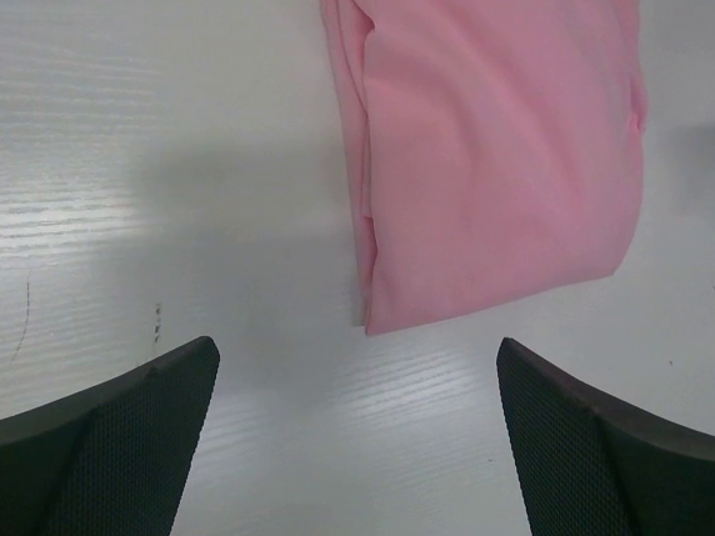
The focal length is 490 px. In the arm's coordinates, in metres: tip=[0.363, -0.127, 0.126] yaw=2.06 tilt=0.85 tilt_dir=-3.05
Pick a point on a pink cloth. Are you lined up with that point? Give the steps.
Pink cloth: at (494, 99)
Spot straight below the gripper: (274, 298)
Error right in the image ≈ 0.097 m
Error up in the image ≈ 0.098 m
Image right, in the arm's axes = (cos(yaw), sin(yaw)) = (cos(2.06), sin(2.06)) = (-0.470, 0.883)
Image up, in the arm's axes = (-sin(yaw), cos(yaw)) = (-0.883, -0.470)
Move = error right × image right + error up × image up = 0.097 × (-0.470, 0.883) + 0.098 × (-0.883, -0.470) = (-0.132, 0.040) m
Goal = tip + move = (0.363, -0.127) + (-0.132, 0.040) = (0.231, -0.087) m
Distance to move = √((-0.132)² + 0.040²) = 0.138 m
Lined up (within 0.02 m)? 0.138 ≥ 0.02, so no
